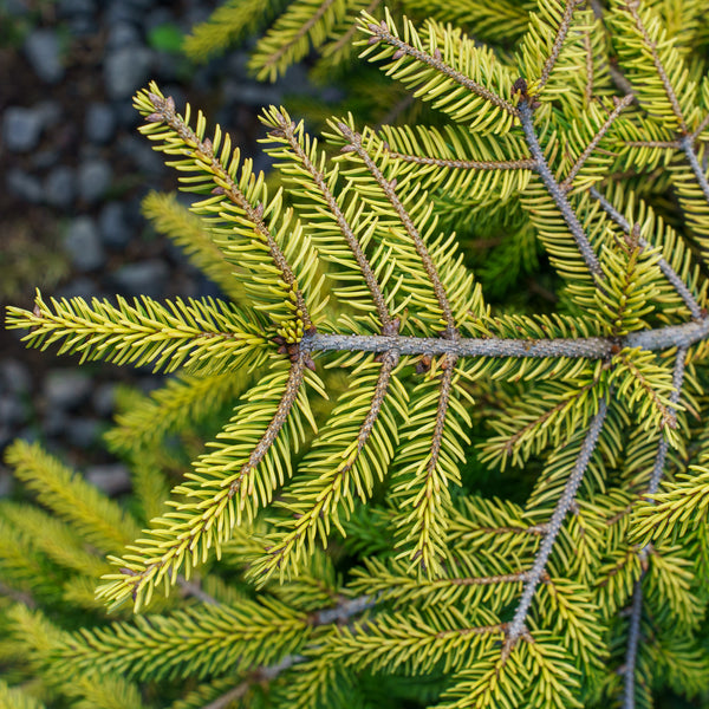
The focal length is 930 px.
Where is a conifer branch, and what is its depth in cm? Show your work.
Location: (644, 553)
Endpoints: (623, 706), (680, 348)
Size in the image = √((680 - 623)² + (706 - 348)²) = 363 px
True size ≈ 14.2 cm
Depth = focal length × true size / size in the image = 930 × 14.2 / 363 = 36.4 cm
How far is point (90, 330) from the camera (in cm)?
27.8
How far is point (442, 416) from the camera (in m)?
0.302
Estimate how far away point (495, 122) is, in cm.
31.0
